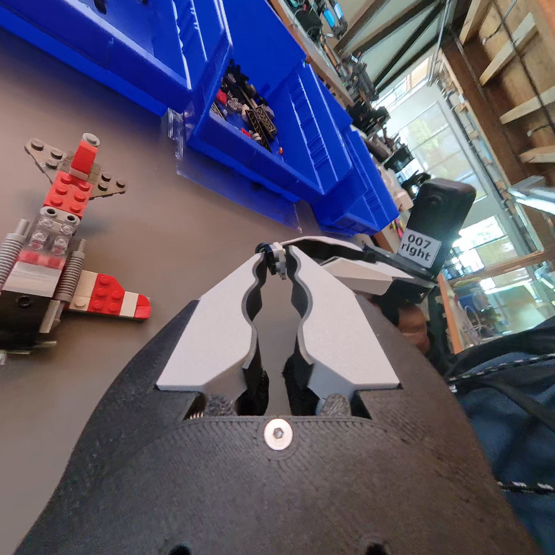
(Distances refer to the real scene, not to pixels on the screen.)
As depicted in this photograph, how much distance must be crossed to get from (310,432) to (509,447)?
0.242m

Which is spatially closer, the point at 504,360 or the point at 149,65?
the point at 149,65

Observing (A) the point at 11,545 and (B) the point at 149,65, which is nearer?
(A) the point at 11,545

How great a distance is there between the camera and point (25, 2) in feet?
0.484

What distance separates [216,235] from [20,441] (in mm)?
185

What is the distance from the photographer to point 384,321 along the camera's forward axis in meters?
0.084

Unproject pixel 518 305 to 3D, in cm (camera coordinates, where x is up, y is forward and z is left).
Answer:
(-57.6, 475.8, -492.3)

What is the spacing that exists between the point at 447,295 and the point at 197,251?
1.704 metres

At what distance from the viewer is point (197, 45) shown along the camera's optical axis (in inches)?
8.41

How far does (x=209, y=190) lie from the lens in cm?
25.8

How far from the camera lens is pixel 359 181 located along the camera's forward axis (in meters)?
0.369

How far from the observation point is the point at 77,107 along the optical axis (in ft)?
0.608

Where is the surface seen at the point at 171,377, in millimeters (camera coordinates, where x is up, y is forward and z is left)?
(-28, 66, 30)

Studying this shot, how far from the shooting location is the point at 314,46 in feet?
5.656

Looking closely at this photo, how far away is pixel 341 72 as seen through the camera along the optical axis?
9.989ft

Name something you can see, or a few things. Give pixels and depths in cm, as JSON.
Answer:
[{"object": "table", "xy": [144, 228], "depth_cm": 18.5}]

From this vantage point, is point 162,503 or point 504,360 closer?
point 162,503

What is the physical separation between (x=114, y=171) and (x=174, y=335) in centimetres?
17.7
